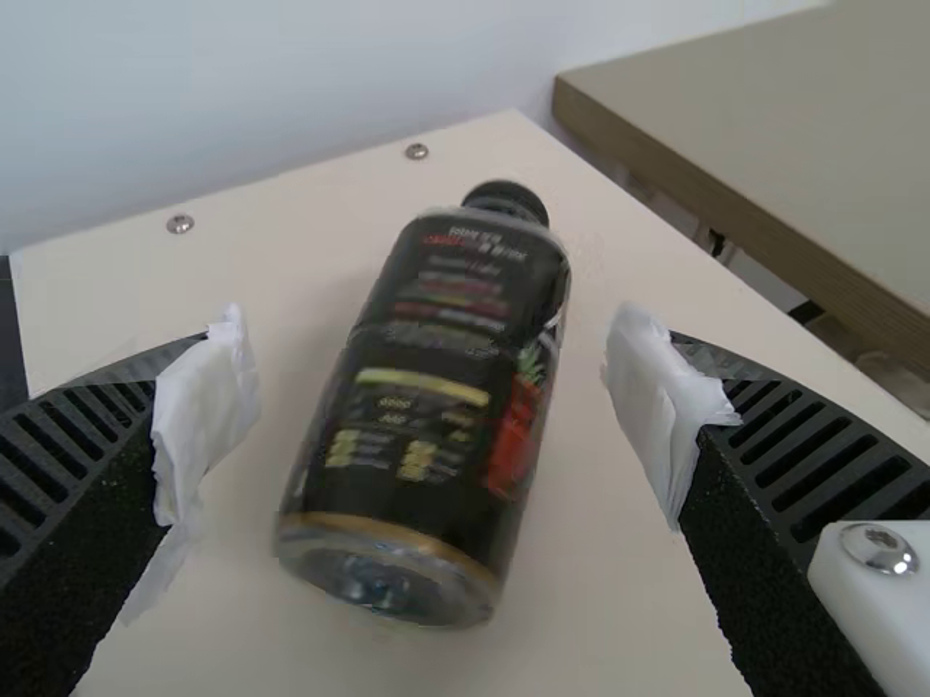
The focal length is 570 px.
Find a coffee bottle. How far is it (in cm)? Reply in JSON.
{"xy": [423, 394], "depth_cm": 14.2}
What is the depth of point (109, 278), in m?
0.261
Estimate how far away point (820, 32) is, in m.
0.474
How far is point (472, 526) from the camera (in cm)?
13.0
